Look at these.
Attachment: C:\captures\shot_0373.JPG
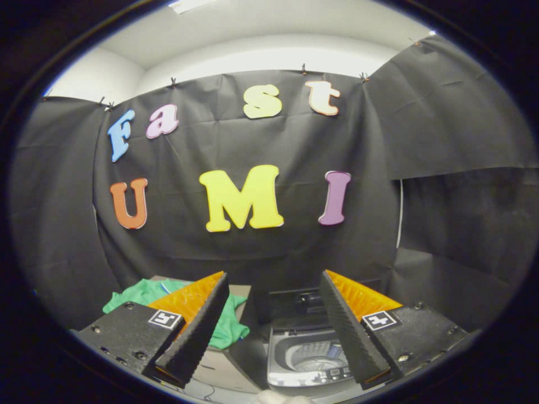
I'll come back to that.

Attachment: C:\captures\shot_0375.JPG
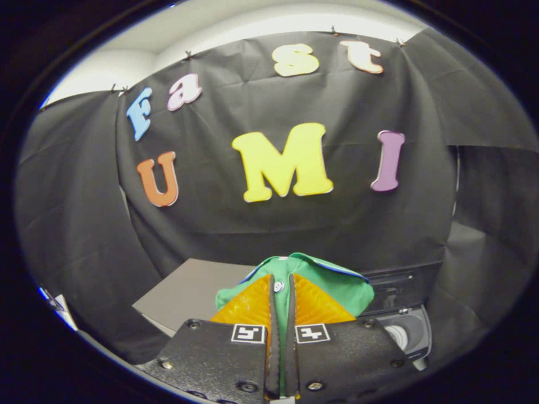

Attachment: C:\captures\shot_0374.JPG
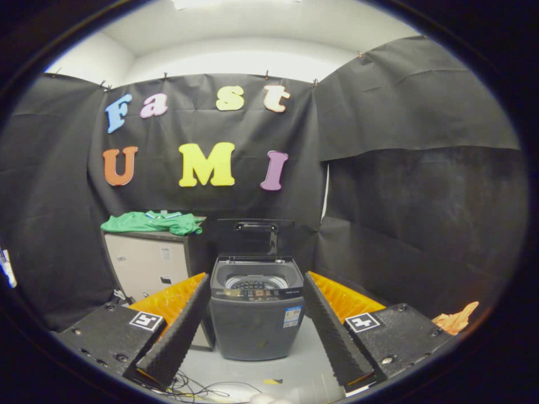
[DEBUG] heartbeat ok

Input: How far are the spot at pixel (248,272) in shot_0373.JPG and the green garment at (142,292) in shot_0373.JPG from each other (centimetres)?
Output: Around 56.4 cm, point to point.
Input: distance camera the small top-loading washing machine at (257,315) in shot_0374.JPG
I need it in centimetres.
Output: 53.5 cm, roughly.
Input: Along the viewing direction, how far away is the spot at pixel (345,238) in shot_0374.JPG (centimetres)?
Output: The depth is 99.0 cm.
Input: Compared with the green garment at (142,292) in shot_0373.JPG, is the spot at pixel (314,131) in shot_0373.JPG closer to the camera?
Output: no
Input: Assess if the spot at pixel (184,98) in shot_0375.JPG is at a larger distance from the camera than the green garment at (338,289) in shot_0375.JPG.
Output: yes
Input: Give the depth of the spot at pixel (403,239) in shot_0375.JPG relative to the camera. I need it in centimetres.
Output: 68.2 cm, roughly.
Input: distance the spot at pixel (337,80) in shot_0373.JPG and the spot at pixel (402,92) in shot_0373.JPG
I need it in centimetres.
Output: Around 40.3 cm, point to point.
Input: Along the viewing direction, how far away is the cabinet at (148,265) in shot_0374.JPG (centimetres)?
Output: It's roughly 53.2 cm from the lens.
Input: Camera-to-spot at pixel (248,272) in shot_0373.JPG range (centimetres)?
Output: It's about 83.3 cm away.
